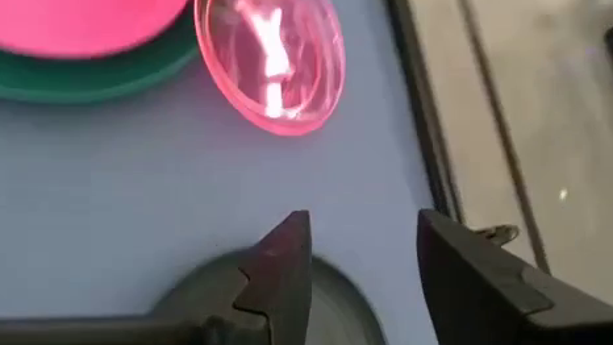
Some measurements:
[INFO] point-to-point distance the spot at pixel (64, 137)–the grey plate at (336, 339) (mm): 249
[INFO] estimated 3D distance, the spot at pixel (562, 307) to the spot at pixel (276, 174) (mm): 307
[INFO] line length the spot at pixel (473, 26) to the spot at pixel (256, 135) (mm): 1732
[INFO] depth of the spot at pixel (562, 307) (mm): 60
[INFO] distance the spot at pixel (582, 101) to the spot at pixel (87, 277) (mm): 2336
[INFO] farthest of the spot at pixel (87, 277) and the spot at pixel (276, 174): spot at pixel (276, 174)
